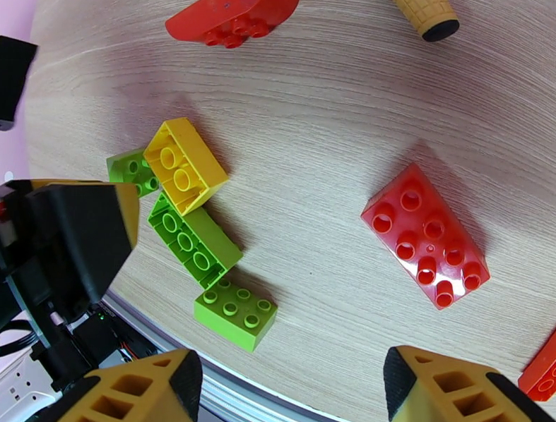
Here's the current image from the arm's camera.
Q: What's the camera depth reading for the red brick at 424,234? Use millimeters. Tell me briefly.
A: 110 mm, roughly.
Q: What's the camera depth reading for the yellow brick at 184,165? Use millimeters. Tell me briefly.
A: 164 mm, roughly.
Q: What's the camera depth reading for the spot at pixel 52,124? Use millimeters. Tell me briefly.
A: 274 mm, roughly.
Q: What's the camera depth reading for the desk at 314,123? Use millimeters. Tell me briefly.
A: 140 mm, roughly.
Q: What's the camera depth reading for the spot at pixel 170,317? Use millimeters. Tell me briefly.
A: 269 mm, roughly.
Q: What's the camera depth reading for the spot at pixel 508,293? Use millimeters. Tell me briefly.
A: 119 mm, roughly.
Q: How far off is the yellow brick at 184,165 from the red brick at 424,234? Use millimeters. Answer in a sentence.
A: That's roughly 130 mm.
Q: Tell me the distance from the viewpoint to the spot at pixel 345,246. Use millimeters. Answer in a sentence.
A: The spot at pixel 345,246 sits about 155 mm away.
